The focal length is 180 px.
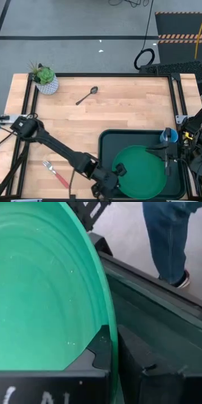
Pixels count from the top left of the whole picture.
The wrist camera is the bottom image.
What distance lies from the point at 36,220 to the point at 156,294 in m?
0.14

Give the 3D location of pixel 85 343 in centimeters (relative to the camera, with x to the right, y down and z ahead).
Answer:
(-1.1, 2.8, 12.5)

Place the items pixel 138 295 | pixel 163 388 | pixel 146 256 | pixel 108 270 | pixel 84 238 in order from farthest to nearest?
pixel 146 256 > pixel 108 270 > pixel 138 295 > pixel 84 238 > pixel 163 388

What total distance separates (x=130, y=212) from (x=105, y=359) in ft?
3.92

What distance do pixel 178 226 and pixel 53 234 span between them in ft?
1.78

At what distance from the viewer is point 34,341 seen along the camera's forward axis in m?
0.14

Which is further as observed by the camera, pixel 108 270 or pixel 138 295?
pixel 108 270

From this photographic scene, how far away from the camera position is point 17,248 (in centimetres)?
14.5

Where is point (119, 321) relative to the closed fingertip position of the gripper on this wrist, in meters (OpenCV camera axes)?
(0.015, 0.003, 0.116)

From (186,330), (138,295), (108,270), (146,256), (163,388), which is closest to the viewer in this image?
(163,388)

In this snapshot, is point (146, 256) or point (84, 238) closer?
point (84, 238)

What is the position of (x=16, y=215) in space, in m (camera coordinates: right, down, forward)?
(-0.065, -0.068, 0.138)

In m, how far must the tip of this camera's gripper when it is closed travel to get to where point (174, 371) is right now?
0.06

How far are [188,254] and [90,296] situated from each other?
90.8 cm

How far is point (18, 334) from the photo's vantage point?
5.82 inches

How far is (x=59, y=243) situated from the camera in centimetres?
12.6

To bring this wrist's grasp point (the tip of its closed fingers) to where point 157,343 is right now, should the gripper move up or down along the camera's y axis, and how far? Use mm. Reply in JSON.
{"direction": "down", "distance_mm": 25}

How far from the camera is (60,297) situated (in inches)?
5.28

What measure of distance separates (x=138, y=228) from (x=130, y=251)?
152 millimetres

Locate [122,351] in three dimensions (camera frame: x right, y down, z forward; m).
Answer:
(0.010, 0.023, 0.085)

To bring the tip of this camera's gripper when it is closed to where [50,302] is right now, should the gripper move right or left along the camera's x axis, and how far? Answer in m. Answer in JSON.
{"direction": "left", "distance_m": 0.046}

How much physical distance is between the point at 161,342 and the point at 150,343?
0.041 ft

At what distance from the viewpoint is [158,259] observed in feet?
2.29

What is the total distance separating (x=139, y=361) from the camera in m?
0.07

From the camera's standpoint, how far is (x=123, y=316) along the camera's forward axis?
0.23 metres

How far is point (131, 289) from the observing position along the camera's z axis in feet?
0.70

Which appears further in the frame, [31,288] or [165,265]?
[165,265]
